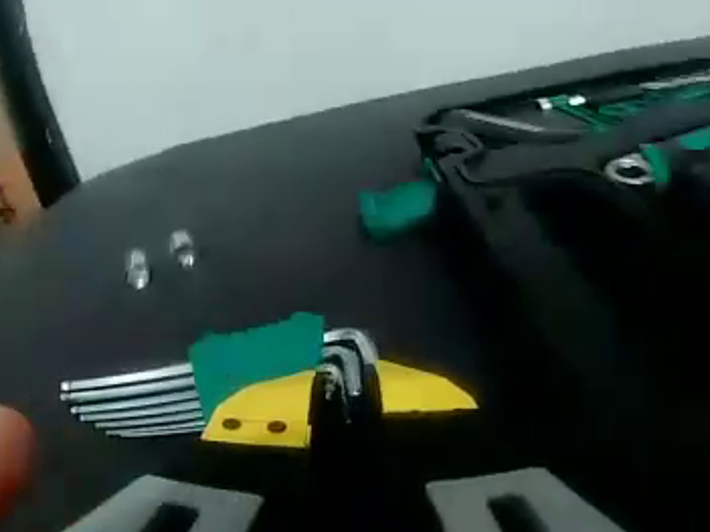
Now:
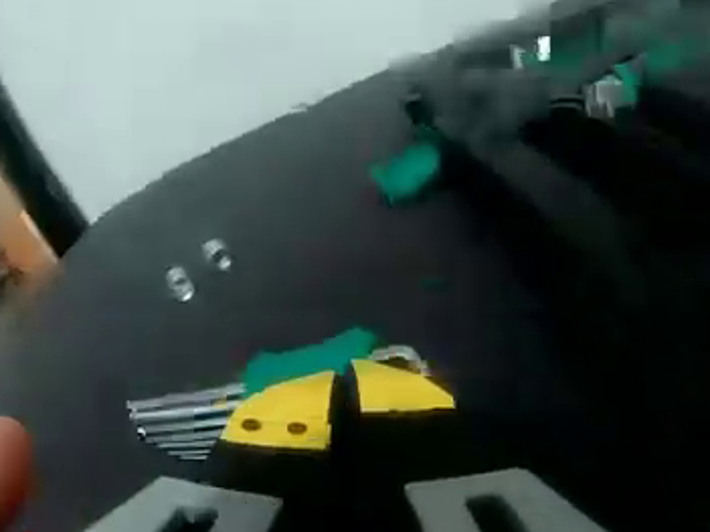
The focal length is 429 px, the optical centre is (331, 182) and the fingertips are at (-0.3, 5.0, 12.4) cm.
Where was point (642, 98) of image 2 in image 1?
[670, 187]
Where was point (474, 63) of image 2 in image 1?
[495, 106]
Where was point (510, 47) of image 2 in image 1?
[536, 98]
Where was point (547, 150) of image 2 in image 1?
[548, 227]
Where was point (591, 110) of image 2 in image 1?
[610, 189]
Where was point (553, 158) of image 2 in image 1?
[552, 238]
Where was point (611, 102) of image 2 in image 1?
[635, 184]
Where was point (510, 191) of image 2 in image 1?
[495, 264]
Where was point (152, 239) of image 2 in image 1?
[125, 217]
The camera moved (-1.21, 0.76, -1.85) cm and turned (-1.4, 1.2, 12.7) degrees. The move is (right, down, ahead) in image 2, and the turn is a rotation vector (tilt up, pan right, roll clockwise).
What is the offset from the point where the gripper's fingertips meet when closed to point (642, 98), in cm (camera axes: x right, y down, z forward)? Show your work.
Same point in image 1: (670, 187)
Lens distortion: too large to triangulate
Depth by eye ≈ 14.1 cm
Right of the camera ≈ 12.9 cm
Down from the camera ≈ -3.5 cm
From the fingertips = (right, down, depth) − fingertips = (12.9, -3.5, 14.1) − (-0.3, 5.0, 12.4) = (13.2, -8.5, 1.7) cm
Between the fingers? no
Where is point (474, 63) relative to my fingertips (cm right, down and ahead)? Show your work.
Same point in image 1: (495, 106)
Lens distortion: small
With the camera's turn undone = (495, 106) rotated by (1.4, -1.2, -12.7) degrees = (464, 63)
Parallax in x = 464 − 474 = -10 px
Pixels from centre = 464 − 331 = 133 px
Depth = (focal length × move right − pixels from centre × move ahead) / parallax = (429 × (-1.21) − 133 × (-1.85)) / (-10) = (-519.09 − (-246.05)) / (-10) = -273.04 / (-10) = 27.3 cm
Right of the camera ≈ 9.7 cm
Down from the camera ≈ -8.1 cm
From the fingertips = (right, down, depth) − fingertips = (9.7, -8.1, 27.3) − (-0.3, 5.0, 12.4) = (10.0, -13.1, 14.9) cm
Between the fingers? no
